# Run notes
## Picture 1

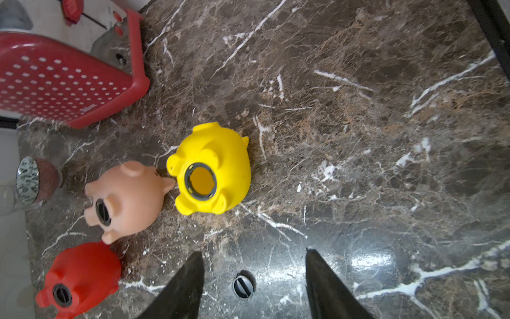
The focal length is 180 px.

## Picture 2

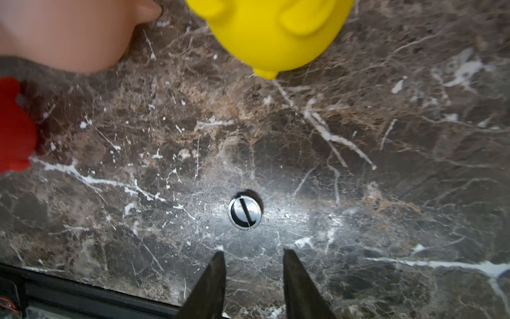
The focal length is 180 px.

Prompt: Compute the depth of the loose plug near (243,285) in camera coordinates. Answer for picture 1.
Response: 29.6 centimeters from the camera.

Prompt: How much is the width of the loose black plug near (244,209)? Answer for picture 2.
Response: Somewhere near 4.0 centimeters.

